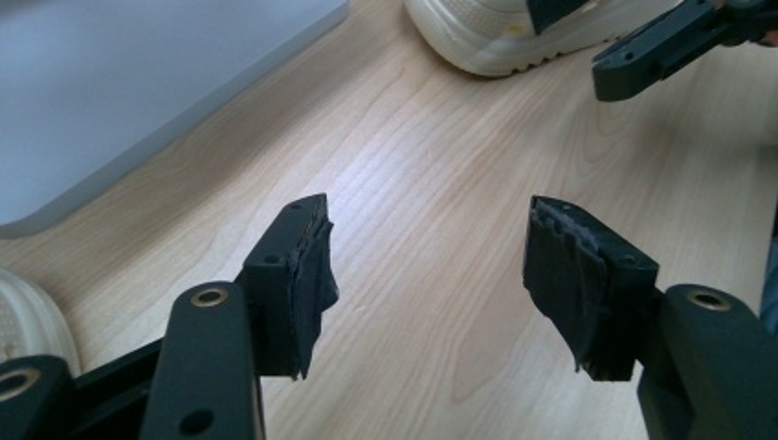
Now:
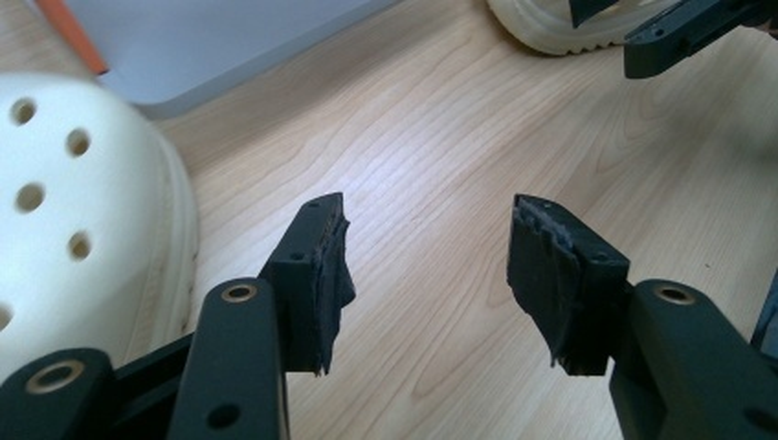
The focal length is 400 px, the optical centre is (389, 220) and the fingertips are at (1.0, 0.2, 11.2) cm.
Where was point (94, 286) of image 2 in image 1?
out of view
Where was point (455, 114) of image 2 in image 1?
[398, 163]
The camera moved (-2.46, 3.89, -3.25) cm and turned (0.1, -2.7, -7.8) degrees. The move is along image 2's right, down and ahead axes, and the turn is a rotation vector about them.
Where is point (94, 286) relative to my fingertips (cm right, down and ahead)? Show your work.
Same point in image 1: out of view, so can't triangulate
Estimated depth ≈ 11.3 cm
Right of the camera = (x - centre x) * depth / focal length = (94 - 389) * 11.3 / 400 = -8.3 cm
Down from the camera = (y - centre y) * depth / focal length = (286 - 220) * 11.3 / 400 = 1.9 cm
Offset = (right, down, depth) - fingertips = (-8.3, 1.9, 11.3) - (1.0, 0.2, 11.2) = (-9.3, 1.7, 0.1) cm
Would the fingertips close on that exact spot? no
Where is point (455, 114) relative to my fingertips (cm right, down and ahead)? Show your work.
Same point in image 1: (398, 163)
Lens distortion: small
With the camera's turn undone = (398, 163) rotated by (-0.1, 2.7, 7.8) degrees = (424, 167)
Disparity in y = 167 - 114 = 53 px
Pixels from centre = 167 - 220 = -53 px
Depth = (focal length * move down - pixels from centre * move ahead) / disparity = (400 * 3.89 - (-53) * (-3.25)) / 53 = (1556 - 172.25) / 53 = 1383.75 / 53 = 26.1 cm
Right of the camera = (x - centre x) * depth / focal length = (455 - 389) * 26.1 / 400 = 4.3 cm
Down from the camera = (y - centre y) * depth / focal length = (114 - 220) * 26.1 / 400 = -6.9 cm
Offset = (right, down, depth) - fingertips = (4.3, -6.9, 26.1) - (1.0, 0.2, 11.2) = (3.3, -7.1, 14.9) cm
Would the fingertips close on that exact spot? no
